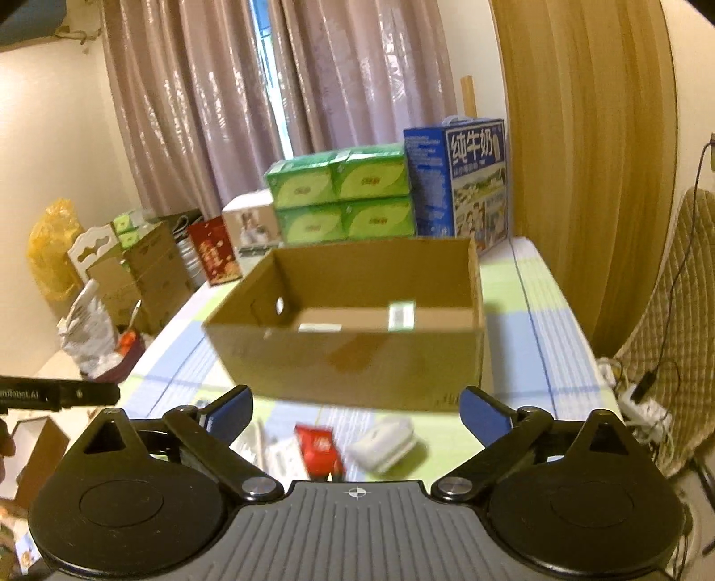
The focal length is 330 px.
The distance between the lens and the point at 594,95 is 475 millimeters.
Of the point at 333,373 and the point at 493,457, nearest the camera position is the point at 493,457.
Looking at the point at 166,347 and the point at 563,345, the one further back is the point at 166,347.
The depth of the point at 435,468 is 320 millimeters.
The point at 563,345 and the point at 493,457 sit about 443 millimeters from each other.
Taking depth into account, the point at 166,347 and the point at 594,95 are 1054 millimeters apart.
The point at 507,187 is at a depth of 646 millimeters.
